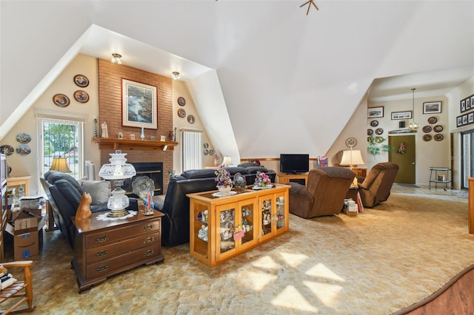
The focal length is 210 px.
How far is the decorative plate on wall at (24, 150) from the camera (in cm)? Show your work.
Edges: (15, 150), (31, 150)
Real size ≈ 30.3 cm
Size in the image = 31 − 15 = 16 px
Distance = focal length × real size / size in the image = 210 × 30.3 / 16 = 397.7 cm
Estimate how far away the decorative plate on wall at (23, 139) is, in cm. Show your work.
Edges: (15, 138), (31, 138)
Real size ≈ 30.9 cm
Size in the image = 31 − 15 = 16 px
Distance = focal length × real size / size in the image = 210 × 30.9 / 16 = 405.6 cm
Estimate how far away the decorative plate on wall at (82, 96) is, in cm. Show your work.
Edges: (73, 96), (89, 96)
Real size ≈ 36.3 cm
Size in the image = 89 − 73 = 16 px
Distance = focal length × real size / size in the image = 210 × 36.3 / 16 = 476.4 cm
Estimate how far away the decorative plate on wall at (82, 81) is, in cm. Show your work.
Edges: (73, 80), (89, 80)
Real size ≈ 36.4 cm
Size in the image = 89 − 73 = 16 px
Distance = focal length × real size / size in the image = 210 × 36.4 / 16 = 477.8 cm
